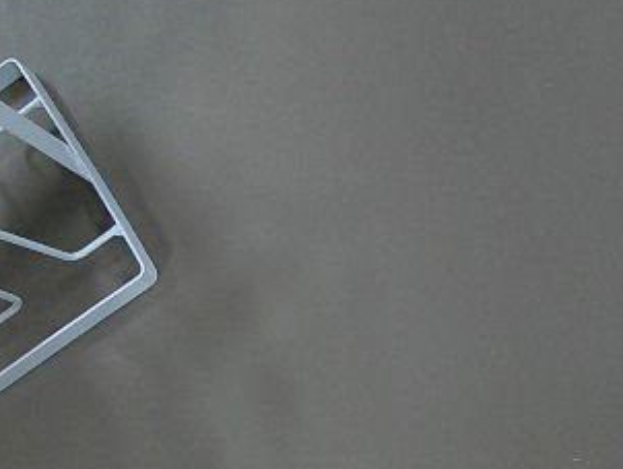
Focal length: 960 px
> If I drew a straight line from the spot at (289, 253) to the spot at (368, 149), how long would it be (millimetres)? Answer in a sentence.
The actual distance between the spot at (289, 253) and the spot at (368, 149) is close to 58 mm.
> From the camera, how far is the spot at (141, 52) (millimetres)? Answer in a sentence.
From the lens, the spot at (141, 52) is about 483 mm away.
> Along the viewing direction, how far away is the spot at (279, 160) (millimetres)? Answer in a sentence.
From where the picture was taken, the spot at (279, 160) is about 450 mm away.
